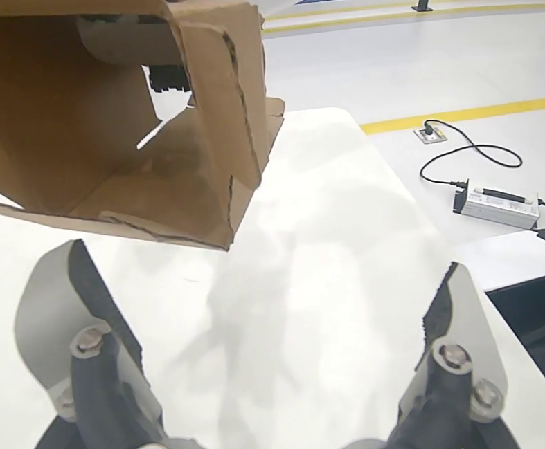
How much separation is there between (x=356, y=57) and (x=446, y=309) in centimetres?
259.1

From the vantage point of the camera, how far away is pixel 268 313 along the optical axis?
13.00 inches

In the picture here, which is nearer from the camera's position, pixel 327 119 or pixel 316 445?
pixel 316 445

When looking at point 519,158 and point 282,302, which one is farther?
point 519,158

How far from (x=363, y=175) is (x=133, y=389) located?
46.0cm

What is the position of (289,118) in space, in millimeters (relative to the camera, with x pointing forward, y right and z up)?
(610, 30, 189)

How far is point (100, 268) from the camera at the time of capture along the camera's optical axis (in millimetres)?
379

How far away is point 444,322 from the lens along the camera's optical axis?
9.2 cm

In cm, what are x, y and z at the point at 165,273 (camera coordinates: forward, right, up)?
(37.1, -12.0, -5.5)

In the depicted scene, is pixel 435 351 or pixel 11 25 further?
pixel 11 25

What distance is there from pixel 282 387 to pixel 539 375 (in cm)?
23.2

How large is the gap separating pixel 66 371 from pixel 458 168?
1631 millimetres

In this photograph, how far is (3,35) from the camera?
0.380 feet

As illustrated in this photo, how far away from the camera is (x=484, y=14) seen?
9.166 feet

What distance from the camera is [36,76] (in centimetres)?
13.3

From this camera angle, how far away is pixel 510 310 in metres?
0.618

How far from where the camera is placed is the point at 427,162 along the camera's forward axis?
4.840ft

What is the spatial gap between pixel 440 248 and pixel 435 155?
1.291 m

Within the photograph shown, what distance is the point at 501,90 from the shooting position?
6.184 feet

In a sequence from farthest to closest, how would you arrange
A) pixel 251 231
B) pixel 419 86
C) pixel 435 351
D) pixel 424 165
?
pixel 419 86 → pixel 424 165 → pixel 251 231 → pixel 435 351

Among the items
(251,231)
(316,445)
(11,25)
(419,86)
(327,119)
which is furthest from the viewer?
(419,86)

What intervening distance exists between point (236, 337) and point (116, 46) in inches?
9.96

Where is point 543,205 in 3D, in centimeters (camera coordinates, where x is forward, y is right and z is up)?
(124.3, 105.7, 7.7)
